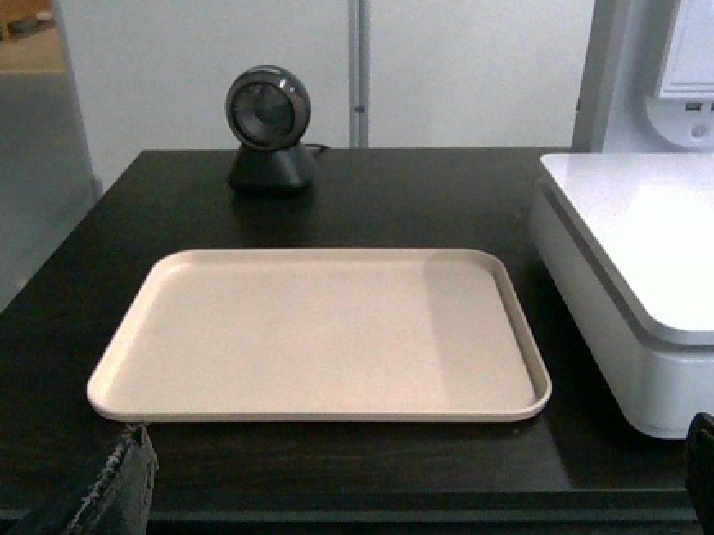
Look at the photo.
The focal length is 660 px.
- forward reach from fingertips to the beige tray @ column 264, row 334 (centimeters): 33.8
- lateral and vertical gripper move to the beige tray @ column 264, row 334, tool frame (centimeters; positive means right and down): -7.7, 20.9
